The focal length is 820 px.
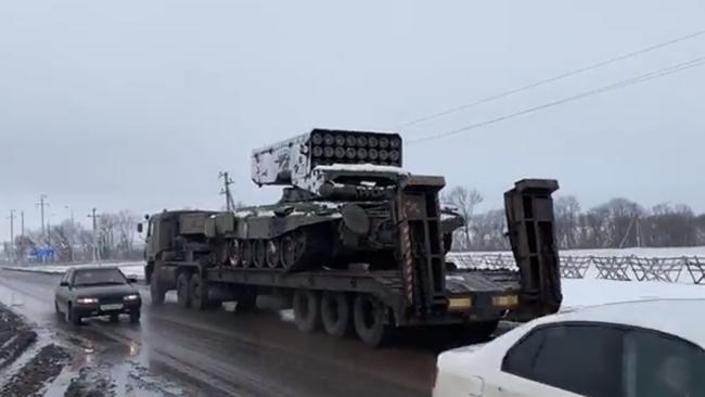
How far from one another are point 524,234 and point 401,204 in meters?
1.90

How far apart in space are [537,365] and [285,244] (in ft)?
38.4

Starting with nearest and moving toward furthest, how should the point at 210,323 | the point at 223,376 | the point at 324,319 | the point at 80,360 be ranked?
the point at 223,376
the point at 80,360
the point at 324,319
the point at 210,323

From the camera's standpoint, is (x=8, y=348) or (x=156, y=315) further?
(x=156, y=315)

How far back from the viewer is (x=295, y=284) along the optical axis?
1526cm

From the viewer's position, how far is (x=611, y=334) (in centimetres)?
407

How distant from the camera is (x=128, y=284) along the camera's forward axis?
1925 cm

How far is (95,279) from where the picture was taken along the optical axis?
63.1ft

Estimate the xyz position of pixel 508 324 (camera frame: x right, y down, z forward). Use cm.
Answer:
(282, 229, 1484)

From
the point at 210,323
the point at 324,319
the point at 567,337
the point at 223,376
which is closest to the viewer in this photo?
the point at 567,337

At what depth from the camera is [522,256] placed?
12.0m

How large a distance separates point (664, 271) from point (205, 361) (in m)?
22.4

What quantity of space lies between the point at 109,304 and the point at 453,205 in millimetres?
7889

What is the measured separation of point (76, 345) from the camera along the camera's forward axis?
14.5 m

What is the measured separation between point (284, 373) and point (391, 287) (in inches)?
83.6

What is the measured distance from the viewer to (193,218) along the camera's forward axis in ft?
72.4

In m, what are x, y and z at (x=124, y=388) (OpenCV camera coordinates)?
(-2.74, 2.28, 9.84)

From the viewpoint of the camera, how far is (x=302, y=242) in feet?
49.2

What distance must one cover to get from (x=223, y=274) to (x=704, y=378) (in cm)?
1639

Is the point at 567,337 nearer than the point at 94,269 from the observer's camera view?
Yes

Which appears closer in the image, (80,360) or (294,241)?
(80,360)

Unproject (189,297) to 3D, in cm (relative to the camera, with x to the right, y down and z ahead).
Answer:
(-437, 266, 2195)

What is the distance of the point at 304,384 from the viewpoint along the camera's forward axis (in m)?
9.80
